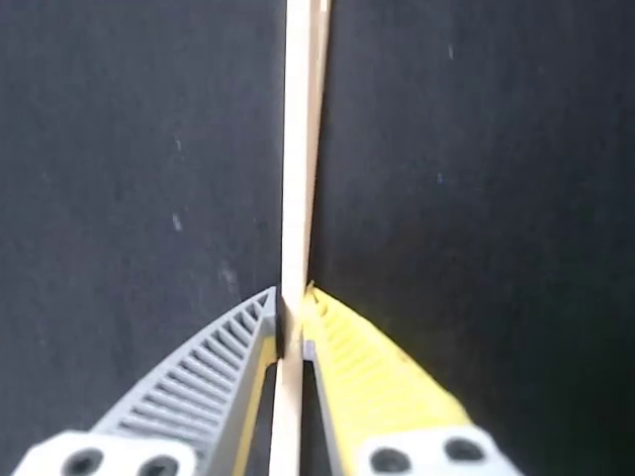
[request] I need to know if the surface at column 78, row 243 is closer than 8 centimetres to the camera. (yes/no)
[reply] no
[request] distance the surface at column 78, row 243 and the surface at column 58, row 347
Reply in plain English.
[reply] Estimated: 4 centimetres.
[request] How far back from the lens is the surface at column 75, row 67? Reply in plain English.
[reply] The depth is 13 centimetres.
